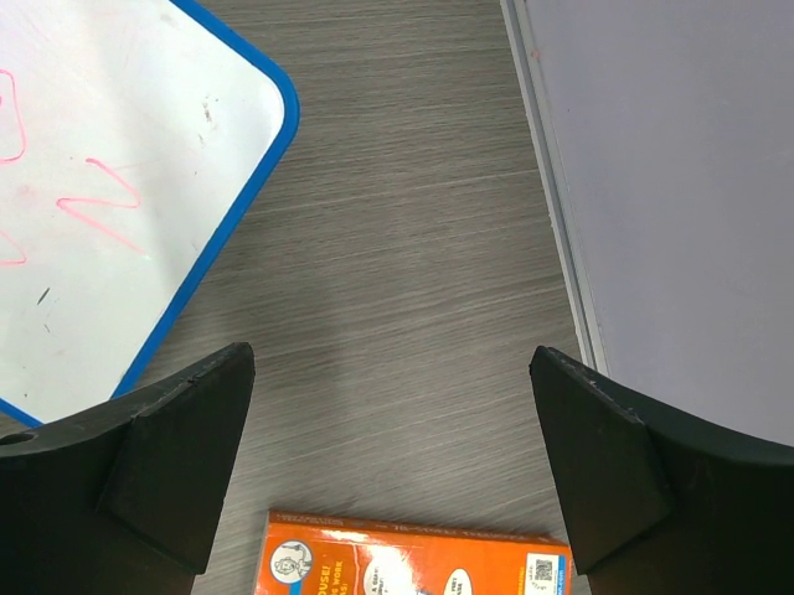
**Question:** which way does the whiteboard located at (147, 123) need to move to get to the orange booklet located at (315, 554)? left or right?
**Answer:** right

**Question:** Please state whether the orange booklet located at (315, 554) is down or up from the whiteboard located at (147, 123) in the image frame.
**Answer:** down

